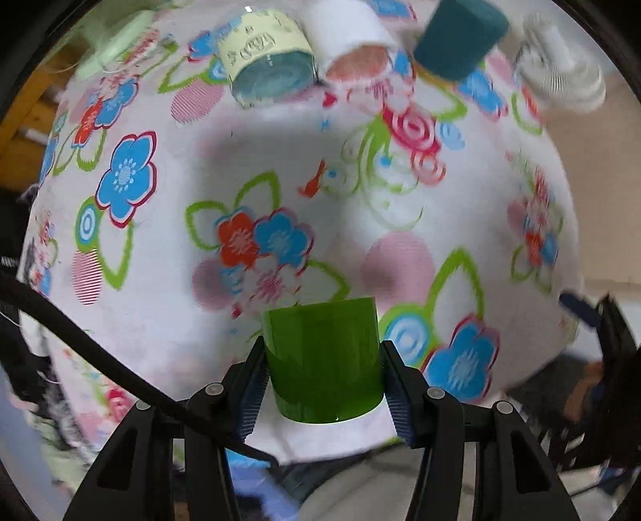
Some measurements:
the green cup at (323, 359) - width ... 4.4 cm
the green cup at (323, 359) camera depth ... 8.5 cm
